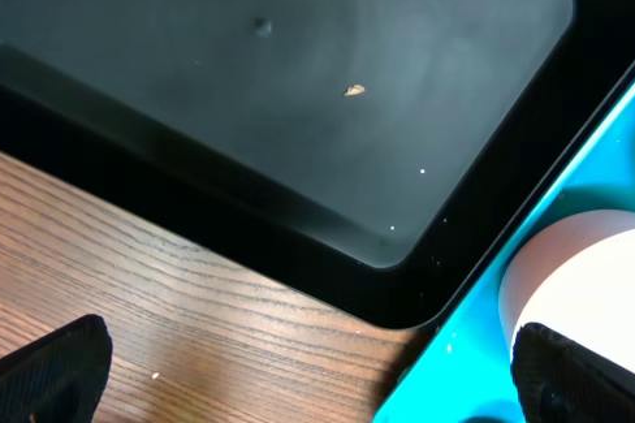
What is the distance that the fingertips are from the black tray seen at (255, 169)? Measure in mm. A rough figure will do. Return JSON.
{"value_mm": 131}
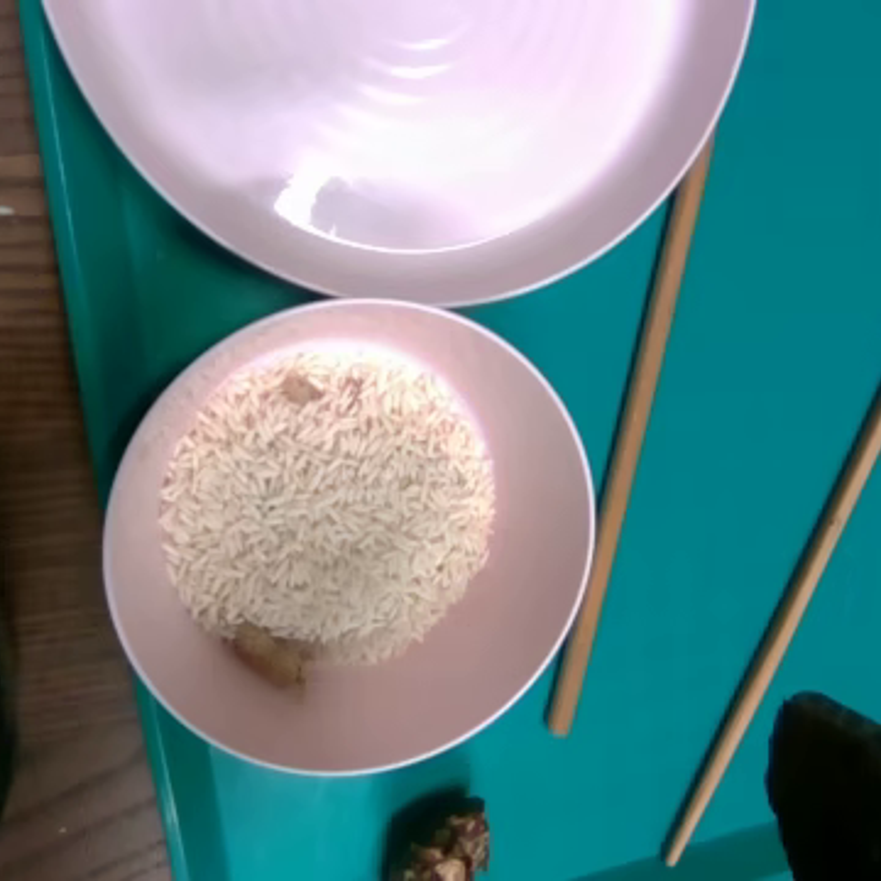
What is the distance that the fingertips are from the bowl seen at (373, 718)? Measure in mm. A rough figure will do. Return JSON.
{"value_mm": 127}
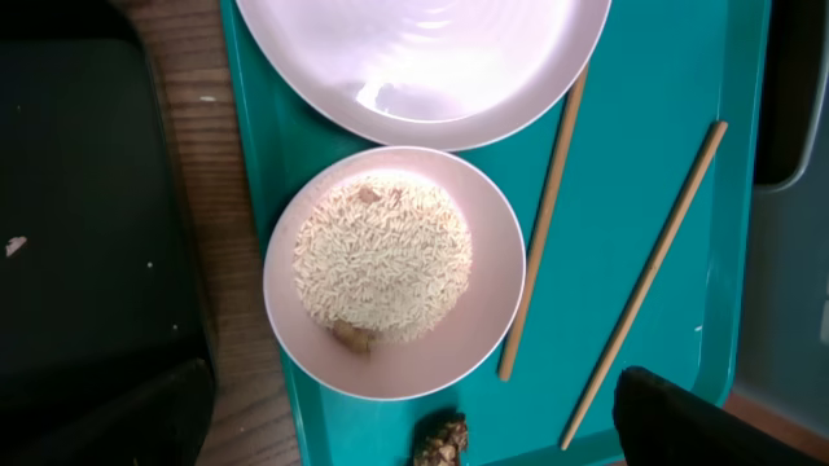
What is the distance that the fingertips are from the bowl seen at (407, 369)? Measure in mm. A rough figure will do. Return JSON.
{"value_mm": 125}
